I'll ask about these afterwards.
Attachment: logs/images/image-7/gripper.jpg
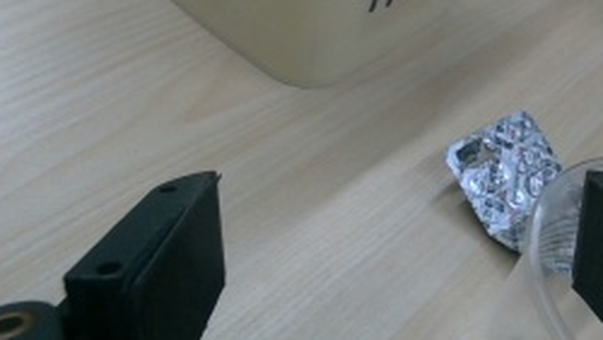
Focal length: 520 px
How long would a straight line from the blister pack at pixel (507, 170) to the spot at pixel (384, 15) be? Looks like 10 cm.
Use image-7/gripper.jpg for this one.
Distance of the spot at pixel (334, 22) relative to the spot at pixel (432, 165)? My estimate is 8 cm.
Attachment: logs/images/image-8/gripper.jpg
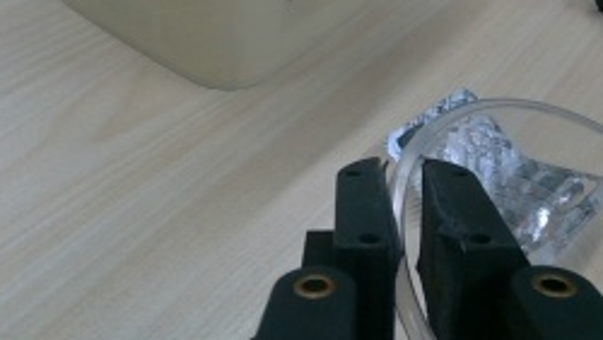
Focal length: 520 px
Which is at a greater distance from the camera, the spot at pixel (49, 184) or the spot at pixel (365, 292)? Looks like the spot at pixel (49, 184).
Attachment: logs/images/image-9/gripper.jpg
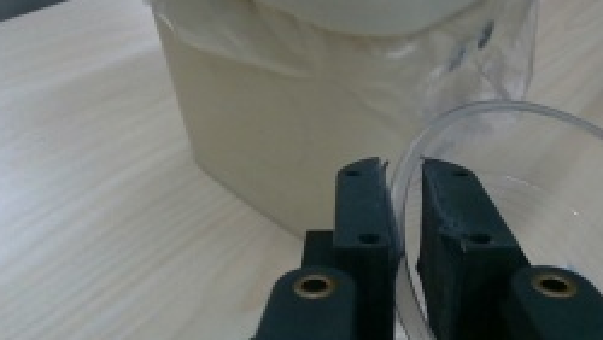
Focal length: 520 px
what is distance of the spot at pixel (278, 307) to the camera Roughly 7 cm from the viewpoint.
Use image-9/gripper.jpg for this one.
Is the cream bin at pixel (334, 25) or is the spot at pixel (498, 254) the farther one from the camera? The cream bin at pixel (334, 25) is more distant.
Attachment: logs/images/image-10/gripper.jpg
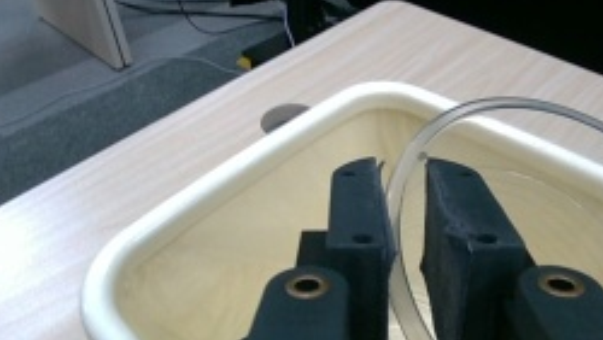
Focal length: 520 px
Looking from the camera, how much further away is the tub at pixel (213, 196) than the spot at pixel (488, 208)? That's about 10 cm.
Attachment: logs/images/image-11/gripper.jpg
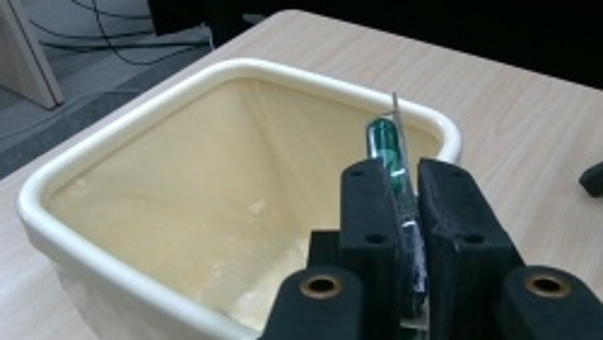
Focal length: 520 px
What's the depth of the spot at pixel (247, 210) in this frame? 37 cm or so.
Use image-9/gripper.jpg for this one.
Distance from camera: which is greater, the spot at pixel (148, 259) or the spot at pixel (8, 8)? The spot at pixel (8, 8) is deeper.
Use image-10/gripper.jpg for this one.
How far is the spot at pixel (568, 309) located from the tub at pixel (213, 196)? Close to 13 cm.
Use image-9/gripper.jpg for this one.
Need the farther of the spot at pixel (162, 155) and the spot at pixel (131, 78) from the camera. That's the spot at pixel (131, 78).
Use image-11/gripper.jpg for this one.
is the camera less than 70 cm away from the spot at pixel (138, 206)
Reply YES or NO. YES.
